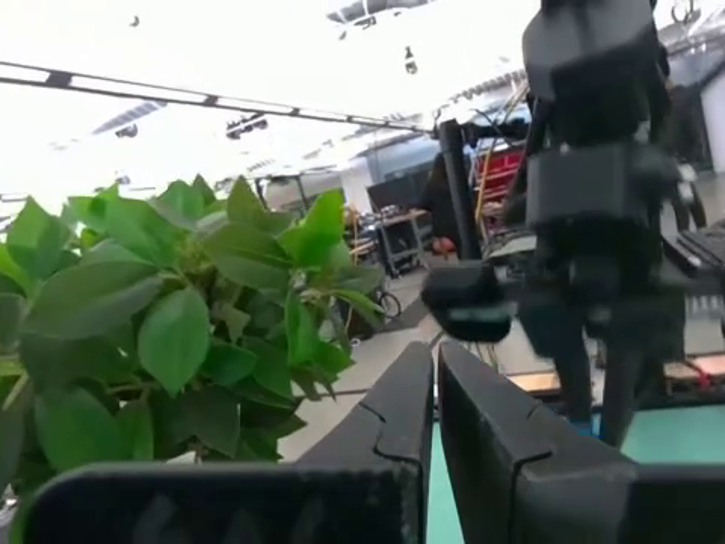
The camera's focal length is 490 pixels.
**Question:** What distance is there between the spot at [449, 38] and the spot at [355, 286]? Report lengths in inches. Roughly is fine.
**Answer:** 182 inches

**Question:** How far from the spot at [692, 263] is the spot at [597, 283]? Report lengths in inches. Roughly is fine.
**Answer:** 39 inches

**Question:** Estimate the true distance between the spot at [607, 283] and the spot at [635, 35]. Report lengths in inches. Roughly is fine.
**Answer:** 4 inches

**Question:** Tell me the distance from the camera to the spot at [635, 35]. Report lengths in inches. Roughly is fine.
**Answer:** 8 inches

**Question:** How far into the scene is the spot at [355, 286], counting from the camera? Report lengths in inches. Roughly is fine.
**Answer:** 10 inches

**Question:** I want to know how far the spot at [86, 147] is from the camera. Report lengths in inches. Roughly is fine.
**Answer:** 147 inches

